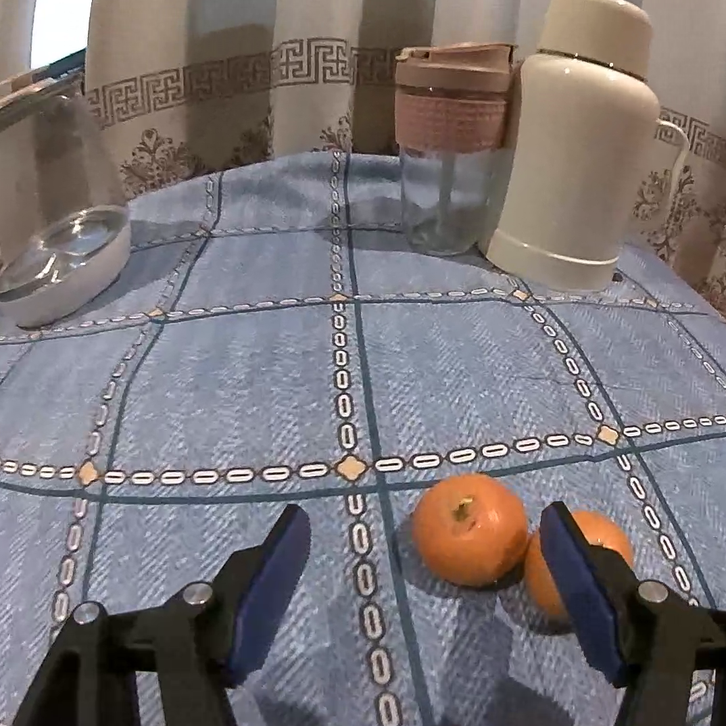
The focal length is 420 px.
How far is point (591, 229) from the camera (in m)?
0.28
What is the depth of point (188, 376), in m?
0.19
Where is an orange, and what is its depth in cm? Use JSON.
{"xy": [468, 526], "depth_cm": 12.4}
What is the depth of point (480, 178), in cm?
30.1
